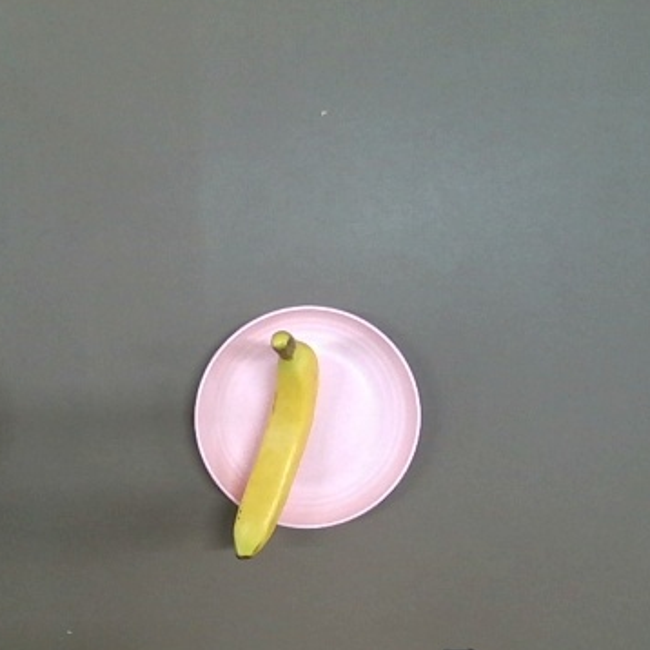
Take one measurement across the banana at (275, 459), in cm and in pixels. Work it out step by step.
True span ≈ 17.7 cm
Edges: (258, 550), (299, 341)
Span in the image = sqrt((299 - 258)^2 + (550 - 341)^2) = 213 px
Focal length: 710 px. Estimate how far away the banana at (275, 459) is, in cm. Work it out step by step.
Distance = focal length * true span / span in the image = 710 * 17.7 / 213 = 59.0 cm
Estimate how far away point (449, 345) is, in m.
0.628
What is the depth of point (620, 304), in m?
0.624
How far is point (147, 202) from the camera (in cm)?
60.4
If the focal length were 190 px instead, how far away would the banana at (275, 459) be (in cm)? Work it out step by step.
Distance = focal length * true span / span in the image = 190 * 17.7 / 213 = 15.8 cm
